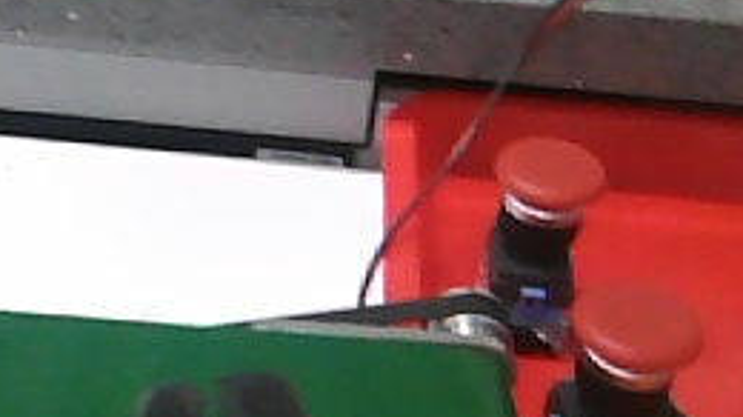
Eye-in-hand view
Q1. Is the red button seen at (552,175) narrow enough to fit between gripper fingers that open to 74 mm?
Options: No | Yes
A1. Yes

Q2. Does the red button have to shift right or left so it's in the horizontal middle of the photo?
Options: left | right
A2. left

